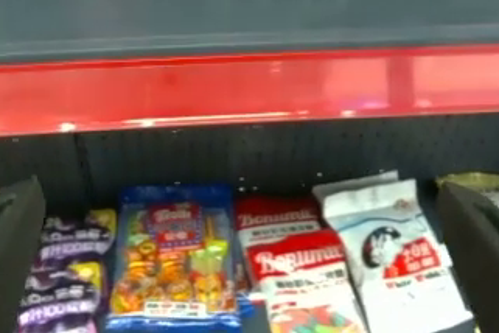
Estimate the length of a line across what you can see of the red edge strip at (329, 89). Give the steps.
Real size ~ 3.9 cm
Edge pixels: (328, 50), (331, 116)
Size in pixels = sqrt((331 - 328)**2 + (116 - 50)**2) = 66 px
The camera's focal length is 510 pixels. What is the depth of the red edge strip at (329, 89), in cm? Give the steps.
Distance = focal length * real size / size in pixels = 510 * 3.9 / 66 = 30.1 cm
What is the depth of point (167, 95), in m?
0.30
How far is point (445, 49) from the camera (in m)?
0.30
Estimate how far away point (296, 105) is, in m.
0.31
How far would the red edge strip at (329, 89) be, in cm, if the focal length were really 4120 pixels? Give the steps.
Distance = focal length * real size / size in pixels = 4120 * 3.9 / 66 = 243.5 cm
